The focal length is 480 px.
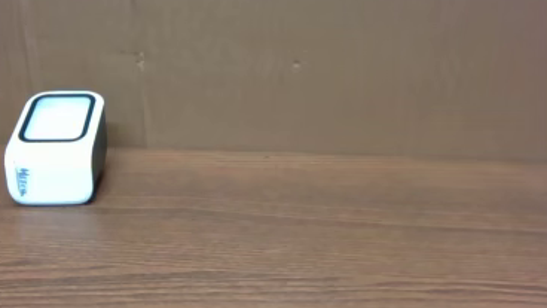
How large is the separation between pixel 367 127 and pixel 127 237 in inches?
13.24

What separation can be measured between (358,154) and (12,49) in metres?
0.466

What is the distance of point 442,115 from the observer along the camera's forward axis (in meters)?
0.621

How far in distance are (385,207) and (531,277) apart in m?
0.148

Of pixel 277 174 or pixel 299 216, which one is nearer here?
pixel 299 216

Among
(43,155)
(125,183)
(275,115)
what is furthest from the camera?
(275,115)

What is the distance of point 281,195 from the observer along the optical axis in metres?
0.534

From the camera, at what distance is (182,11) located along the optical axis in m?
0.573

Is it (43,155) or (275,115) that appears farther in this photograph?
(275,115)

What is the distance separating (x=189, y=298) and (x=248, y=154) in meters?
0.288

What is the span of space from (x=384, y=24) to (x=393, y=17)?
0.012 metres

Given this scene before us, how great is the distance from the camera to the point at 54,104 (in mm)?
527

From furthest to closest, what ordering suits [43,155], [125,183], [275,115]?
[275,115], [125,183], [43,155]

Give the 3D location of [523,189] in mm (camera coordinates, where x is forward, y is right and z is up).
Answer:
(569, 283, -41)

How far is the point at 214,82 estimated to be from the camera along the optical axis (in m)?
0.608

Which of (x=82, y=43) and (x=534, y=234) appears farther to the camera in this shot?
(x=82, y=43)

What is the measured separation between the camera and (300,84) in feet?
1.993

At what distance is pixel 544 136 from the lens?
0.631 meters

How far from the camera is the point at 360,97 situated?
24.12 inches

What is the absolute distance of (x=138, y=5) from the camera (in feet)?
1.872

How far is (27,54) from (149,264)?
1.171 ft

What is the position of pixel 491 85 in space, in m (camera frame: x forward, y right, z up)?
(0.604, 0.260, 0.082)

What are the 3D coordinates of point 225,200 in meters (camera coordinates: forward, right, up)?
(0.518, -0.053, -0.050)
